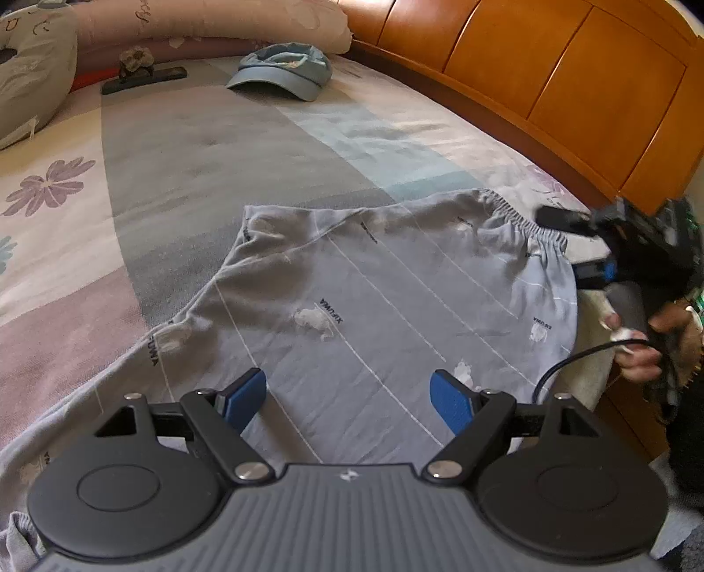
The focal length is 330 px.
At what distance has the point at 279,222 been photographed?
221mm

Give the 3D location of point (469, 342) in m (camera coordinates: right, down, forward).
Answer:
(0.084, 0.031, 0.215)

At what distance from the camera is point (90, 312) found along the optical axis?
0.505 ft

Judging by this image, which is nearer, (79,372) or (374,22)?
(79,372)

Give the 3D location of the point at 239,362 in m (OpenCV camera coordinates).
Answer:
(-0.056, 0.034, 0.162)

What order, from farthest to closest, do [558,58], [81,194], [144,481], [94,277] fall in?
[558,58]
[81,194]
[94,277]
[144,481]

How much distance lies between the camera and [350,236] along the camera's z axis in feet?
0.809

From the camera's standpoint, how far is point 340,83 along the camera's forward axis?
0.565 metres

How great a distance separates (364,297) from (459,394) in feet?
0.367

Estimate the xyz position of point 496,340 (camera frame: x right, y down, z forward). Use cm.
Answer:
(11.0, 3.2, 22.5)

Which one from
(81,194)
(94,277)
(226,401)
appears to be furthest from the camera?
(81,194)

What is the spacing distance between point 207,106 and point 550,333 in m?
0.484

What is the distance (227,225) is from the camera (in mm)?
228

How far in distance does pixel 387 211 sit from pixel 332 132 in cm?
18.4

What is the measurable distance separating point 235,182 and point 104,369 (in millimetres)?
191

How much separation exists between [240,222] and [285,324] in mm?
98

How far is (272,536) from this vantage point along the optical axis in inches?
1.66

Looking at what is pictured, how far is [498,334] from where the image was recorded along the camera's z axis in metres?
0.229

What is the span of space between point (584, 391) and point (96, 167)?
50.4 cm

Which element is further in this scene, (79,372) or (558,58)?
(558,58)

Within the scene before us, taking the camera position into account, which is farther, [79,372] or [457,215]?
[457,215]

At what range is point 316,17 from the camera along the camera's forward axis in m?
0.621

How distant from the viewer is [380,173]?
341 millimetres
